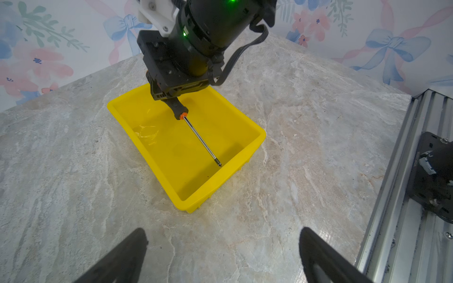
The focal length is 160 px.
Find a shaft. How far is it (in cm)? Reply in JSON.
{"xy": [186, 119], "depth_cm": 27.3}
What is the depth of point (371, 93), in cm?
46.1
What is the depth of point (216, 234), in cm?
25.4
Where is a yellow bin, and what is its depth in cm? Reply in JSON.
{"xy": [187, 172], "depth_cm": 30.2}
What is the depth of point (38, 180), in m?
0.286
